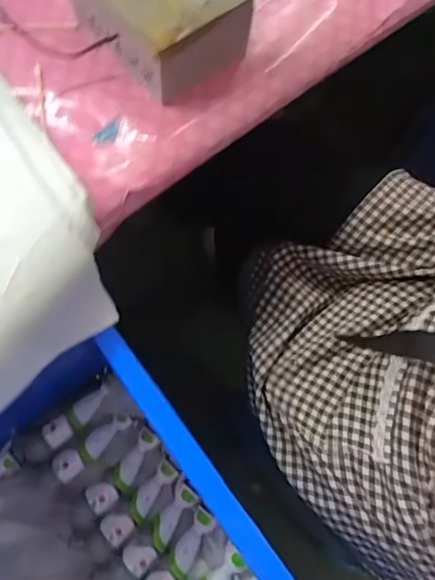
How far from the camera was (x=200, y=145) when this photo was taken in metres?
0.352

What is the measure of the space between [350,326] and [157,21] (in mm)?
333

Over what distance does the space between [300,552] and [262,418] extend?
602 millimetres

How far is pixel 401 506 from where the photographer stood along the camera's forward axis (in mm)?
393

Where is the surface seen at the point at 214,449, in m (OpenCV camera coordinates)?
(-0.012, 0.328, 1.043)

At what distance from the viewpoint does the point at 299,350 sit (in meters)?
0.498

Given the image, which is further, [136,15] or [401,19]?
[401,19]

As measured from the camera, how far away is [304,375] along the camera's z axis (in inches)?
19.29

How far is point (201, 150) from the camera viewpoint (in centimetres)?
35.3

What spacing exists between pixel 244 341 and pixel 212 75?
0.812 meters

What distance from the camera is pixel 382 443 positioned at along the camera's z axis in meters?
0.409

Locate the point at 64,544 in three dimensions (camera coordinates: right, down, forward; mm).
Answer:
(-173, 279, 551)

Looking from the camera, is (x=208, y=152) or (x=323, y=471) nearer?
(x=208, y=152)

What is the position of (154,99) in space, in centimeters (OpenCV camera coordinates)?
(-5.0, -15.2, 35.6)

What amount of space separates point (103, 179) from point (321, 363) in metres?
0.289

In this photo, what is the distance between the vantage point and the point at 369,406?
440 millimetres

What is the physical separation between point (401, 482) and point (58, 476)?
36.9 centimetres

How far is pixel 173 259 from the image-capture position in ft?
3.487

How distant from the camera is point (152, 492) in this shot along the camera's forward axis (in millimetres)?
572

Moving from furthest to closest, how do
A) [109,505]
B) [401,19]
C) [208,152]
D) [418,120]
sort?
1. [418,120]
2. [109,505]
3. [401,19]
4. [208,152]

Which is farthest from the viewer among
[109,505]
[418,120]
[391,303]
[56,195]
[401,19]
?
[418,120]

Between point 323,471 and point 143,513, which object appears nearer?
point 323,471
